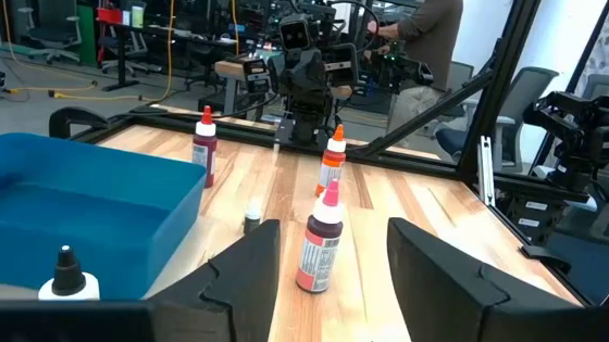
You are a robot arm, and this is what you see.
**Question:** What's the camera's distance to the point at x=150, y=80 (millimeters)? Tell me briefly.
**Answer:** The point at x=150, y=80 has a depth from the camera of 4375 mm.

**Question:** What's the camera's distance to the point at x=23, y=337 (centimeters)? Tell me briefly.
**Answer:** The point at x=23, y=337 has a depth from the camera of 3.5 cm.

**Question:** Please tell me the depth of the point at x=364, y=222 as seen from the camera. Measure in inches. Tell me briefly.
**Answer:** The camera sees the point at x=364, y=222 at a depth of 21.1 in.

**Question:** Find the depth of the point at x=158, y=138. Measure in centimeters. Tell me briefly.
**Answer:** The point at x=158, y=138 lies at roughly 71.5 cm from the camera.

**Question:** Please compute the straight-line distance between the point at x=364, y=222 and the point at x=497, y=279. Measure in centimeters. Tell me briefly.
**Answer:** The Euclidean distance from the point at x=364, y=222 to the point at x=497, y=279 measures 47.6 cm.

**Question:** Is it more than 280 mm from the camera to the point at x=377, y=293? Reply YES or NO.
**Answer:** YES.

